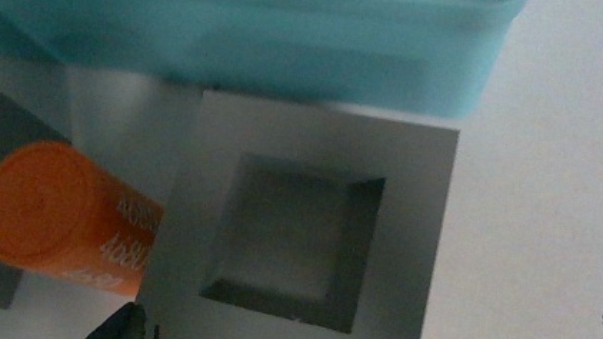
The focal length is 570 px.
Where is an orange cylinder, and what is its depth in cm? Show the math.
Pixel: (56, 216)
Edges: (49, 274), (85, 158)
Size in the image = √((85 − 49)² + (274 − 158)²) = 121 px
Real size ≈ 4.3 cm
Distance = focal length × real size / size in the image = 570 × 4.3 / 121 = 20.3 cm
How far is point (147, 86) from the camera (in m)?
0.304
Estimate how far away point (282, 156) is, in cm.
19.4
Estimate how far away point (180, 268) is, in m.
0.187
